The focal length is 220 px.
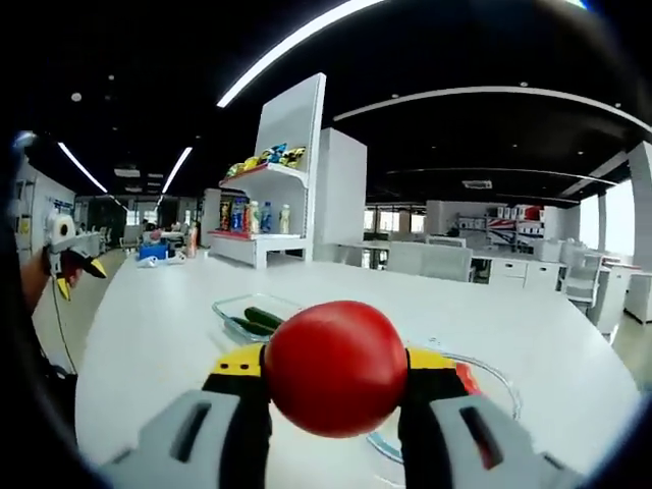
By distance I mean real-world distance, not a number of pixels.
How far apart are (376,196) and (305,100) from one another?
4643 mm

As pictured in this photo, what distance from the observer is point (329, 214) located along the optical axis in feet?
10.448

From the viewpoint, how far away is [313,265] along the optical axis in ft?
3.938

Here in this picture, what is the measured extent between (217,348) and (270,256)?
1.146 metres

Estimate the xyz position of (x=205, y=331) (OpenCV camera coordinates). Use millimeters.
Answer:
(-285, 185, 367)

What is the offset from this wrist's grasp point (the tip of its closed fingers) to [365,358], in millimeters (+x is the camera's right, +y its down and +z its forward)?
(-1, -10, -51)

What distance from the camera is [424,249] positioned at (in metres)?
1.069

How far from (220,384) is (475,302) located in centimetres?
78.5

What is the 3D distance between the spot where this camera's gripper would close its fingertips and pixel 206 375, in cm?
29.3

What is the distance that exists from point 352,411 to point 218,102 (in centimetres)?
316.7

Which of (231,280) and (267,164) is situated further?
(267,164)

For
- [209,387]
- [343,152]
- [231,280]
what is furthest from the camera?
[343,152]

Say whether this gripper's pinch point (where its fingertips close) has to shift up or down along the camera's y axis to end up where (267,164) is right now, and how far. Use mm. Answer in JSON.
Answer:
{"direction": "up", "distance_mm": 476}

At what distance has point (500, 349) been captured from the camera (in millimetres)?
325

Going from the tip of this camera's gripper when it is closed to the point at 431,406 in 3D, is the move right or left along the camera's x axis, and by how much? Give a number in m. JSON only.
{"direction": "right", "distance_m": 0.023}

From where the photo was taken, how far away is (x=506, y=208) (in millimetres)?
4494

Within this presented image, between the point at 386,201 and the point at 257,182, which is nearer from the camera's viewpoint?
the point at 257,182

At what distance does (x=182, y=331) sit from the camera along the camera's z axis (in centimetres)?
34.1

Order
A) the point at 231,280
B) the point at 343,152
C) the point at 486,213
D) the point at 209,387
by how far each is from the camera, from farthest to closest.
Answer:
the point at 486,213
the point at 343,152
the point at 231,280
the point at 209,387

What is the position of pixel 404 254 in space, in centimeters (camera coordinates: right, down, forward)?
(36.4, 4.9, 113.9)

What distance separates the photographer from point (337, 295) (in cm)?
70.0

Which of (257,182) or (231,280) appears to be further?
(257,182)

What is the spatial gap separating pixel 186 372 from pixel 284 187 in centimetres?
124.9

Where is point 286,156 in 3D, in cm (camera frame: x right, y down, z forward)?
(-31.6, -54.2, 120.5)

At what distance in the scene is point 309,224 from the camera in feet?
4.335

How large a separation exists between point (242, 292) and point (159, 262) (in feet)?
2.416

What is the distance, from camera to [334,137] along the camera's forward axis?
3116mm
